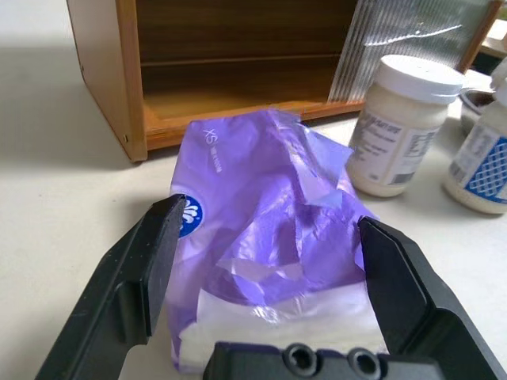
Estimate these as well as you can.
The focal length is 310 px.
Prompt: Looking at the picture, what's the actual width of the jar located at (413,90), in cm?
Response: 5.0 cm

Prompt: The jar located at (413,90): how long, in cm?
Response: 10.1 cm

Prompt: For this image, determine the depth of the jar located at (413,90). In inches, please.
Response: 7.5 in

